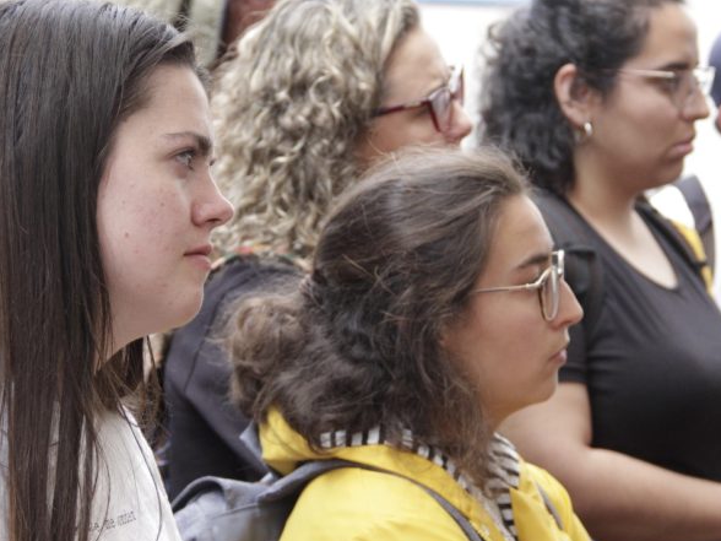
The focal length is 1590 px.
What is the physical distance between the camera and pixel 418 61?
2897mm

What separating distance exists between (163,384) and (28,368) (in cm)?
115

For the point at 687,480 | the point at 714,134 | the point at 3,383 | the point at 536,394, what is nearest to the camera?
the point at 3,383

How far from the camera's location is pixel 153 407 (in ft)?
6.85

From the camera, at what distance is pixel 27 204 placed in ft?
5.12

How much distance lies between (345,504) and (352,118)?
2.92 ft

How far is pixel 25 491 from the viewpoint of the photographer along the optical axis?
1.51m

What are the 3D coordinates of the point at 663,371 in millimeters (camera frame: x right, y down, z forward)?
(545, 180, 2842)

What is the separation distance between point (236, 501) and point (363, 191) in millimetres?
494

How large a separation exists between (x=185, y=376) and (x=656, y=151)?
1.11 m

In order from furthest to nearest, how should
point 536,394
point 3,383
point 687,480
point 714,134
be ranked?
1. point 714,134
2. point 687,480
3. point 536,394
4. point 3,383

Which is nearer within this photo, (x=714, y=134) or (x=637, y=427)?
(x=637, y=427)

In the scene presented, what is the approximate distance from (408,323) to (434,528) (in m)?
0.32

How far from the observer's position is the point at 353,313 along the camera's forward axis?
7.75 ft

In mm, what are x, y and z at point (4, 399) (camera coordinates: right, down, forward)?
(-343, 124, 1536)

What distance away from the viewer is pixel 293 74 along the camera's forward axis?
2835 mm

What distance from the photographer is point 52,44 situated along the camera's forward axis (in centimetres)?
162

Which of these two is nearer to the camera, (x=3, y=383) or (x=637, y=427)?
(x=3, y=383)

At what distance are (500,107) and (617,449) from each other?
0.85m

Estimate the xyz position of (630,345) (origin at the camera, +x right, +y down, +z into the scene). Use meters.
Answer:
(0.49, 0.13, 2.86)

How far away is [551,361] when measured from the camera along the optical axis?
2.39 meters

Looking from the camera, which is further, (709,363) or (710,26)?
(710,26)

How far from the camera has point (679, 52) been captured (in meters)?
3.20
